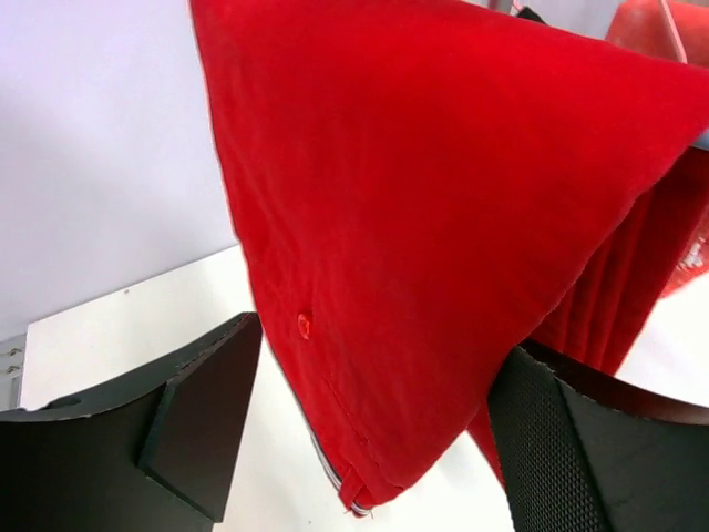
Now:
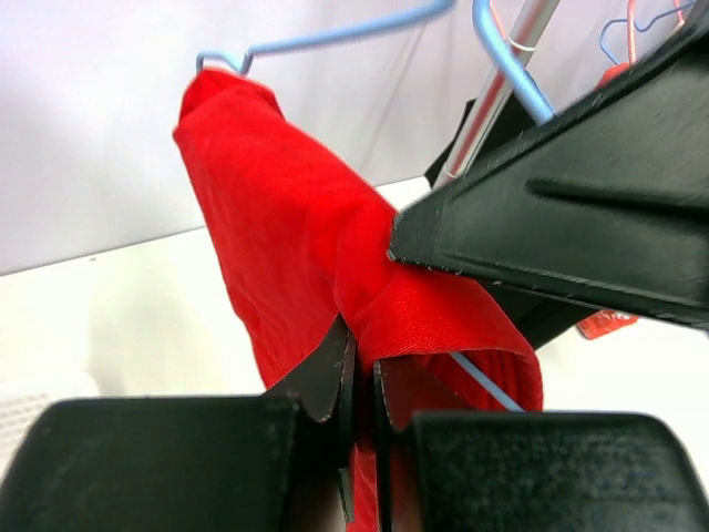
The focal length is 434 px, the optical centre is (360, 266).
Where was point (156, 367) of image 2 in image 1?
hidden
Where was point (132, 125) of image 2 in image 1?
[145, 145]
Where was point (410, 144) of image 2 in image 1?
hidden
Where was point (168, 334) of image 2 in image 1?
hidden
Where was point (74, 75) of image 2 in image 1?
[85, 100]
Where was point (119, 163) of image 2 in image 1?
[138, 186]
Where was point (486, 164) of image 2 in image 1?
moved
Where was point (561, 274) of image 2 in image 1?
moved
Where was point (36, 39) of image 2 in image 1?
[46, 68]
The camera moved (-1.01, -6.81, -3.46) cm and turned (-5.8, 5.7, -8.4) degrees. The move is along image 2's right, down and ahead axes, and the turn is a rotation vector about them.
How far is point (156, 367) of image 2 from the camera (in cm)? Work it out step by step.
In image 1: hidden, so can't triangulate
Estimated depth ≈ 52.0 cm
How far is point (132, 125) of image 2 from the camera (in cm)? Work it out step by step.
In image 1: (145, 145)
Lens distortion: small
With the camera's turn undone = (145, 145) rotated by (5.8, -5.7, 8.4) degrees = (104, 51)
Shift in y = 51 − 125 = -74 px
Pixels from centre = 51 − 266 = -215 px
Depth = (focal length × move down − pixels from centre × move ahead) ÷ shift = (434 × (-6.81) − (-215) × (-3.46)) ÷ (-74) = (-2955.54 − 743.9) ÷ (-74) = -3699.44 ÷ (-74) = 50.0 cm
